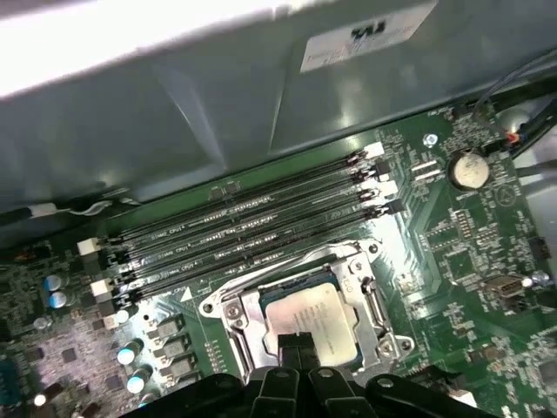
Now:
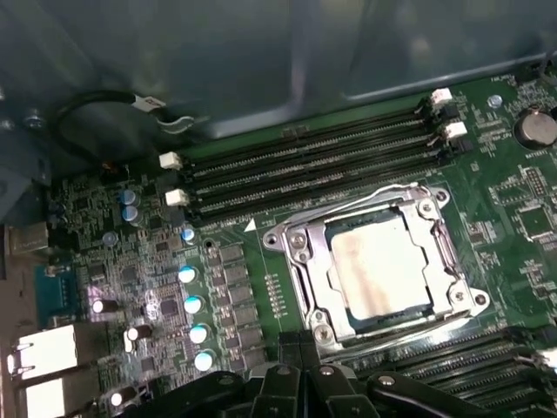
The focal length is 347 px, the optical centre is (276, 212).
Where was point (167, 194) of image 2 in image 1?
[93, 284]
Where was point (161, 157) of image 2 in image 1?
[80, 244]
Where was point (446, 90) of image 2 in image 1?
[378, 144]
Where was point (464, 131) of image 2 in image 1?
[394, 190]
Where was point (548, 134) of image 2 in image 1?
[479, 176]
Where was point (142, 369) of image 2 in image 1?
out of view
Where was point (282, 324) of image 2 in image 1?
hidden
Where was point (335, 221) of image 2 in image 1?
[269, 287]
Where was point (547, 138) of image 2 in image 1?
[478, 180]
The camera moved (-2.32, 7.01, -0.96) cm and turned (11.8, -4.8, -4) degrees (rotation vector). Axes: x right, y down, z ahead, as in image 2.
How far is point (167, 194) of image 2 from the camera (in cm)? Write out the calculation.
In image 1: (93, 284)
Lens distortion: small
Corrected for the turn = (93, 284) rotated by (-11.8, 4.8, 4) degrees = (112, 346)
Parallax in y = 346 - 194 = 152 px
Pixels from centre = 346 - 212 = 134 px
Depth = (focal length * move down - pixels from centre * move ahead) / parallax = (347 * 7.01 - 134 * (-0.96)) / 152 = (2432.47 - (-128.64)) / 152 = 2561.11 / 152 = 16.8 cm
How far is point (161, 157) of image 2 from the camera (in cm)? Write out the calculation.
In image 1: (80, 244)
Lens distortion: small
Corrected for the turn = (80, 244) rotated by (-11.8, 4.8, 4) degrees = (106, 302)
Parallax in y = 302 - 157 = 145 px
Pixels from centre = 302 - 212 = 90 px
Depth = (focal length * move down - pixels from centre * move ahead) / parallax = (347 * 7.01 - 90 * (-0.96)) / 145 = (2432.47 - (-86.4)) / 145 = 2518.87 / 145 = 17.4 cm
